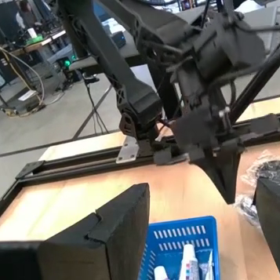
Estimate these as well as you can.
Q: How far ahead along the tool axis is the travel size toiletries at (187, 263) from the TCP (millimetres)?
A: 164 mm ahead.
